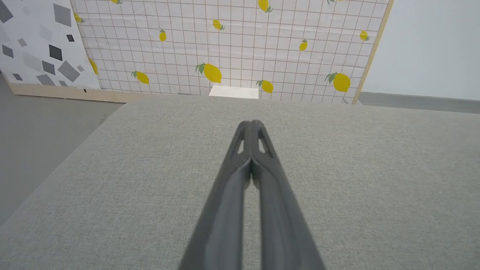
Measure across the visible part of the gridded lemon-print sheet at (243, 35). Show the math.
Physical size ≈ 122.5 cm
Edges: (82, 35), (376, 35)
Size in pixels = 376 − 82 = 294 px
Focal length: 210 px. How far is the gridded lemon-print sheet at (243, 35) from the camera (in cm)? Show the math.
Distance from the camera = focal length × physical size ÷ size in pixels = 210 × 122.5 ÷ 294 = 87.5 cm
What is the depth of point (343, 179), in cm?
26.1
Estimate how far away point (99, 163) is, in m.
0.288
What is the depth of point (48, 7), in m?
0.802
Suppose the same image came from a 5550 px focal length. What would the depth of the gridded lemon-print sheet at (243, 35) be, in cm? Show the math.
Distance from the camera = focal length × physical size ÷ size in pixels = 5550 × 122.5 ÷ 294 = 2312.5 cm
